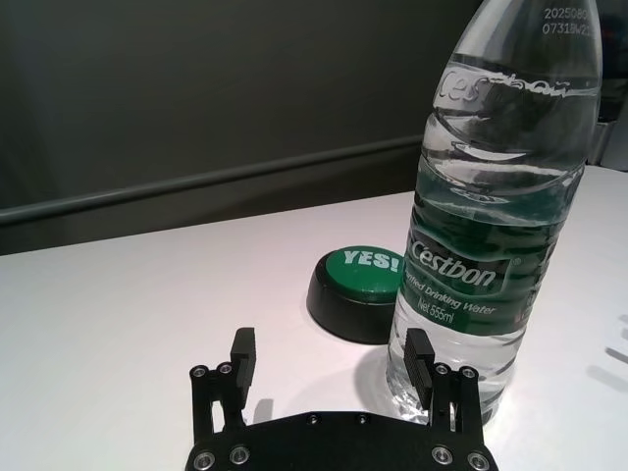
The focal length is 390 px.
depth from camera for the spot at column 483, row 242 14.4 cm
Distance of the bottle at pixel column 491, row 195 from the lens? 13.7 cm
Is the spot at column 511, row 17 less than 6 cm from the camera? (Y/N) N
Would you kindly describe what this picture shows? A black two-fingered gripper is in front of a clear Cestbon water bottle with a green label and a green button marked "YES!" on a white surface.
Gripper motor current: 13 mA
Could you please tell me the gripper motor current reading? 13 mA
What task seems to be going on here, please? Possibly reaching for a button or bottle
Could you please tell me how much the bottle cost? I'm sorry, but the photo doesn't show what the bottle cost.
